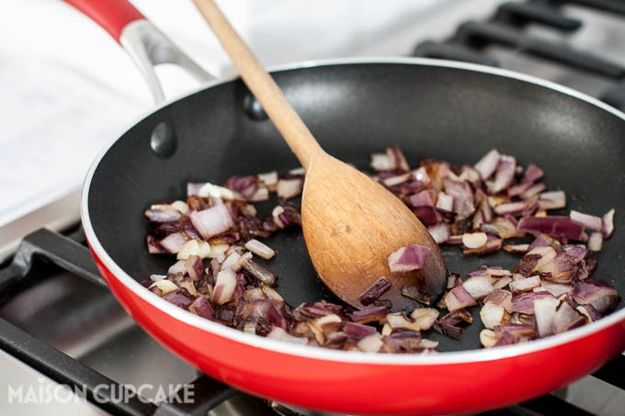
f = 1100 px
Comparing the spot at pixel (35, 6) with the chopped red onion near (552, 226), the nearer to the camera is the chopped red onion near (552, 226).
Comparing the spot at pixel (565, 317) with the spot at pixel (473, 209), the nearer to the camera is the spot at pixel (565, 317).
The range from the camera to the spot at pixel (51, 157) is 51.7 centimetres.
